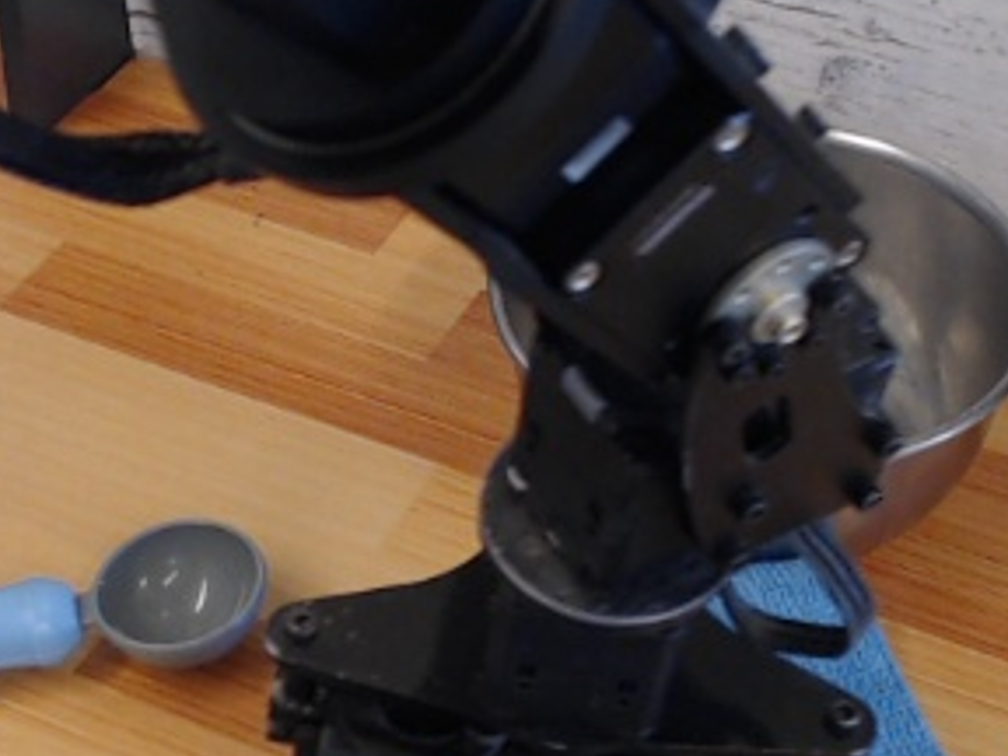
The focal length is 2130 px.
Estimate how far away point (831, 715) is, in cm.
35.5
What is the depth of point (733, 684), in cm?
35.7
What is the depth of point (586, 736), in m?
0.35
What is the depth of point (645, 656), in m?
0.33
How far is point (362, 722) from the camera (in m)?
0.36
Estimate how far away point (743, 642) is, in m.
0.36
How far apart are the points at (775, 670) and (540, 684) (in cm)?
4.5
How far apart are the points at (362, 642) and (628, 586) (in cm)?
6.3
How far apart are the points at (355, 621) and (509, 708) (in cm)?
3.2
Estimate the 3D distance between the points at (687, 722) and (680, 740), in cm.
0.4
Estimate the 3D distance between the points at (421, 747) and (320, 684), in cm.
2.1
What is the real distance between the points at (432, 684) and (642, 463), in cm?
8.0
